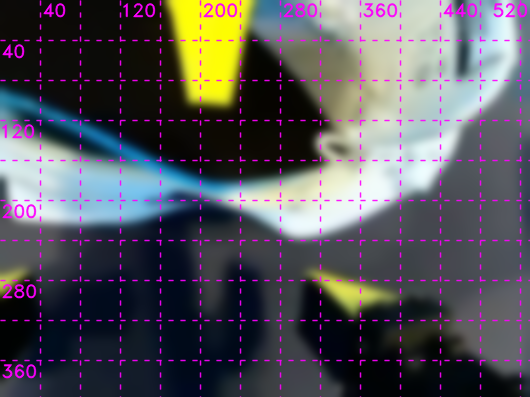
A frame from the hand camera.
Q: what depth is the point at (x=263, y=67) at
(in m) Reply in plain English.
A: The point at (x=263, y=67) has a depth from the camera of 0.139 m.
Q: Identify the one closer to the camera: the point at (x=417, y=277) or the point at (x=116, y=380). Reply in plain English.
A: In this photo, of the point at (x=417, y=277) and the point at (x=116, y=380), the one closer to the camera is the point at (x=116, y=380).
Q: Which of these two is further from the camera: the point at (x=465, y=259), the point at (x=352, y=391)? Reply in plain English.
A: Comparing the point at (x=465, y=259) with the point at (x=352, y=391), the object at greater depth is the point at (x=465, y=259).
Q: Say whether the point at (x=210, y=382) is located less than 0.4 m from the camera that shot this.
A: yes
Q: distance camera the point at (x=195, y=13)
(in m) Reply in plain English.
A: The camera is separated from the point at (x=195, y=13) by 0.098 m.
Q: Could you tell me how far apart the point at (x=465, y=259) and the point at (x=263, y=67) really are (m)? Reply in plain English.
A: A string stretched from the point at (x=465, y=259) to the point at (x=263, y=67) would measure 0.229 m.
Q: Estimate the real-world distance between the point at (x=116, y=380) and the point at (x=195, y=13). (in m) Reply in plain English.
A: Taking depth into account, the point at (x=116, y=380) and the point at (x=195, y=13) are 0.179 m apart.
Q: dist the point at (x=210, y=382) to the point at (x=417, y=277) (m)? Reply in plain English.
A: The Euclidean distance from the point at (x=210, y=382) to the point at (x=417, y=277) measures 0.152 m.
